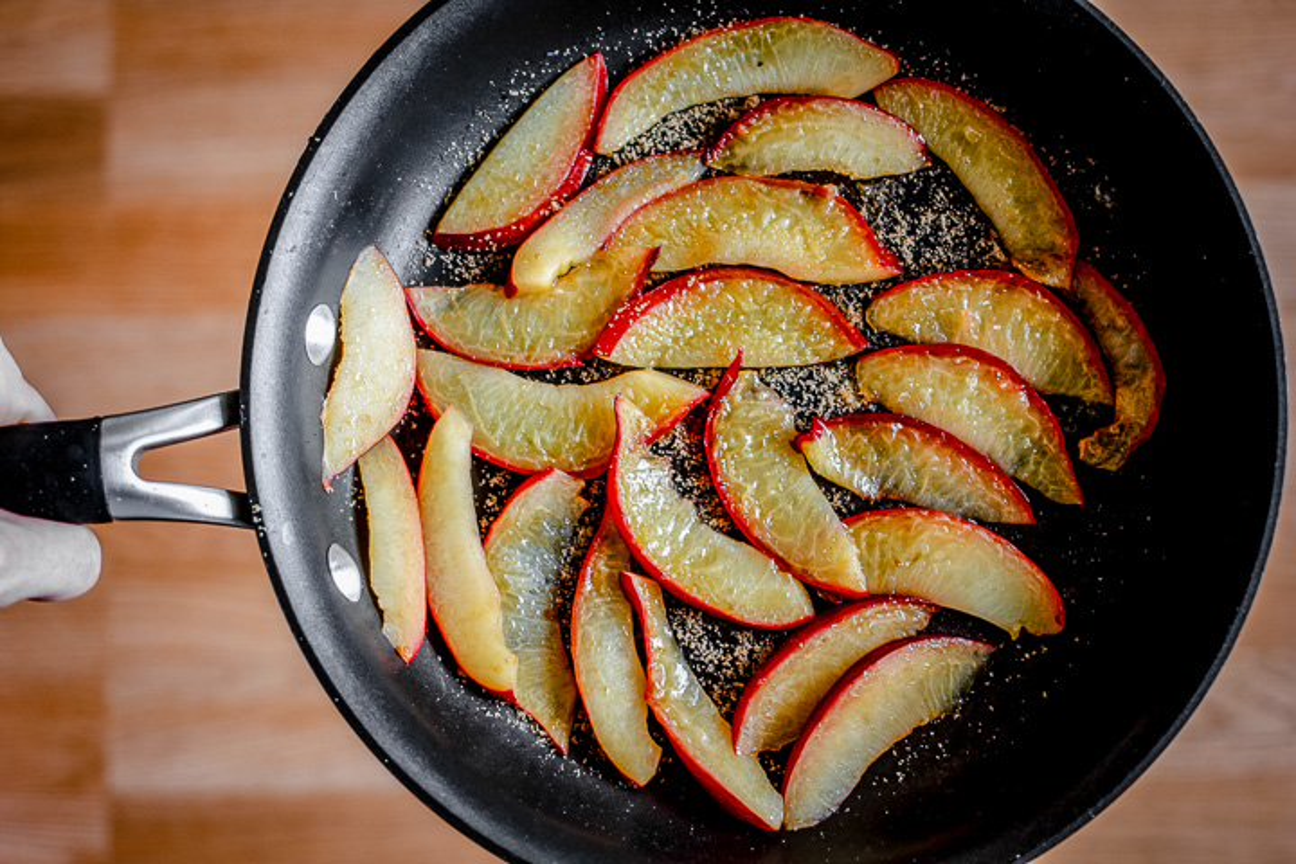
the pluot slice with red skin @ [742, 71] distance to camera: 31.6 centimetres
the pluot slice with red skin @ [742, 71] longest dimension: 6.8 centimetres
